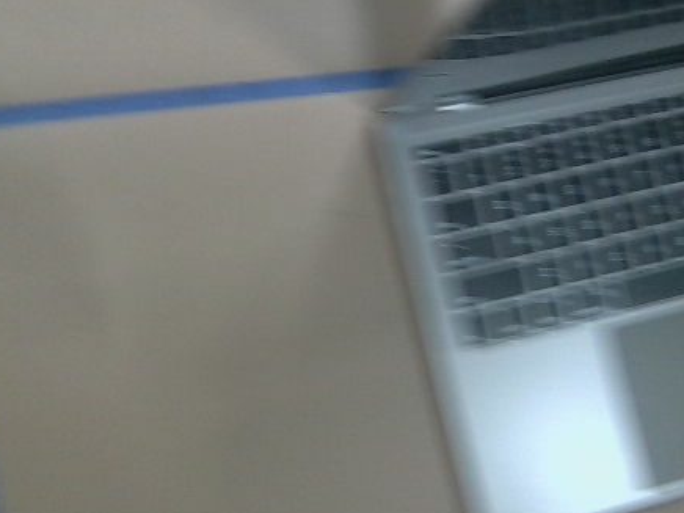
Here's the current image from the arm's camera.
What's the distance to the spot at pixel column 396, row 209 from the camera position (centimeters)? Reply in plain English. About 36.0cm from the camera.
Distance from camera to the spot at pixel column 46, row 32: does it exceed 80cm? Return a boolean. False
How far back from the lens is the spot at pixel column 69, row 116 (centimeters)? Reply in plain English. Somewhere near 34.2cm.
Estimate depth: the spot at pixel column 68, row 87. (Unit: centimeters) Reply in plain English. Depth: 34.3cm.
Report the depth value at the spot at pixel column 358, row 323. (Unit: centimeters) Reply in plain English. The spot at pixel column 358, row 323 sits about 35.6cm away.
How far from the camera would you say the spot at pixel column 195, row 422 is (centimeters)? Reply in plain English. The camera is 34.3cm from the spot at pixel column 195, row 422.
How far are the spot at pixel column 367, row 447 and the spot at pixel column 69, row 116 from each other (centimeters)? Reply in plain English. Around 21.2cm.
